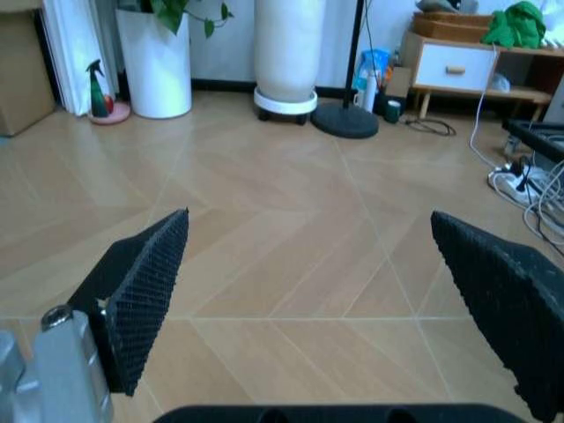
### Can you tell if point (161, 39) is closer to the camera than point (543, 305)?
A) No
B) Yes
A

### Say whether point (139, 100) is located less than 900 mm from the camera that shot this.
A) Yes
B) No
B

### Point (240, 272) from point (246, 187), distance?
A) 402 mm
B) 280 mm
A

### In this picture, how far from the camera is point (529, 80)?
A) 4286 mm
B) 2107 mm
B

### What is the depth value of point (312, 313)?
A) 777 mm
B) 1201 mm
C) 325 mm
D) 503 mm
A

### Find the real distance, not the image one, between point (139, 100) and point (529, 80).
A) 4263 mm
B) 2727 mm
B

